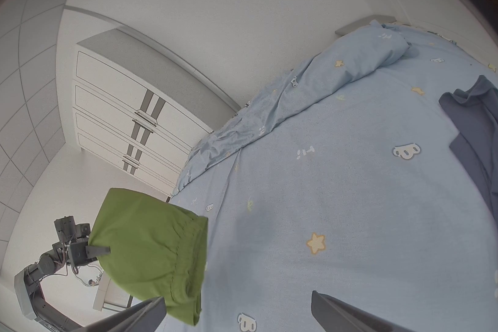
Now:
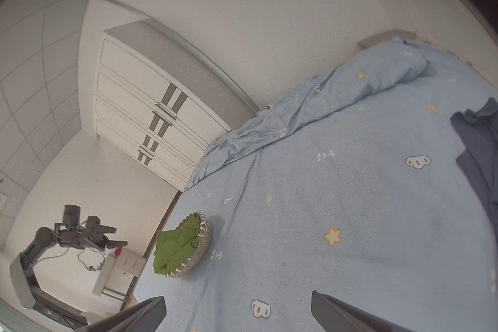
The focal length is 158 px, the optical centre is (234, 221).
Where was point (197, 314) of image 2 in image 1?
[188, 327]
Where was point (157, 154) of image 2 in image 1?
[141, 162]
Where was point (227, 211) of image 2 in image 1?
[210, 218]
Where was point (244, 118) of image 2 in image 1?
[225, 118]
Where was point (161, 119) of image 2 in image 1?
[141, 127]
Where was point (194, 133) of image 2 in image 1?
[176, 138]
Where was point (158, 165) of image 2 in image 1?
[144, 173]
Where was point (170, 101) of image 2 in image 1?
[148, 108]
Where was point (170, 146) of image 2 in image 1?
[154, 153]
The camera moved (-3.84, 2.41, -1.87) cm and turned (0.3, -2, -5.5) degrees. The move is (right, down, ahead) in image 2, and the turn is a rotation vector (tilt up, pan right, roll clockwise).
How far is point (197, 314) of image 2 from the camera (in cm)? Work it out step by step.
Match in image 1: (188, 327)
Lens distortion: too large to triangulate
Depth: about 40.9 cm
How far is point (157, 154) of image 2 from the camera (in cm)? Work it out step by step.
Match in image 1: (141, 162)
Lens distortion: too large to triangulate
Depth: about 185.2 cm
